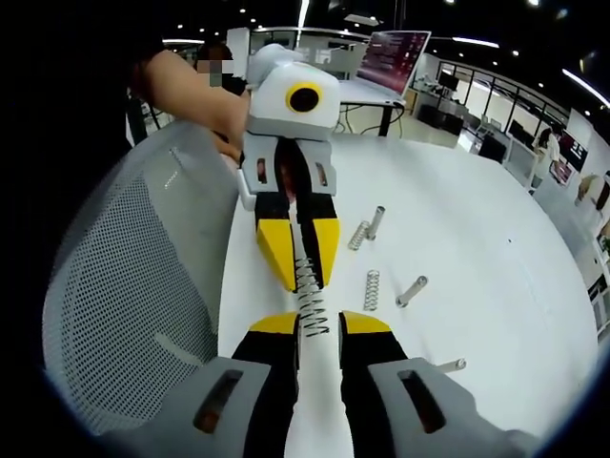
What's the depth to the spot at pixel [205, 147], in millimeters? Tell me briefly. In camera coordinates, the spot at pixel [205, 147] has a depth of 291 mm.
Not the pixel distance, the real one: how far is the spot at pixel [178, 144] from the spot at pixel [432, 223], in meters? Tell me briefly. Straight-line distance, the spot at pixel [178, 144] to the spot at pixel [432, 223]: 0.446 m.
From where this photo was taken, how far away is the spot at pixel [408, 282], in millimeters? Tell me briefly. Relative to the camera, the spot at pixel [408, 282] sits at a depth of 244 mm.
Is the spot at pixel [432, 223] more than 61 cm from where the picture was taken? Nope
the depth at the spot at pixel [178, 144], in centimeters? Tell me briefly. From the lens, the spot at pixel [178, 144] is about 23.2 cm away.
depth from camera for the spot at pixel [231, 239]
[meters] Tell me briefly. The spot at pixel [231, 239] is at a depth of 0.277 m.
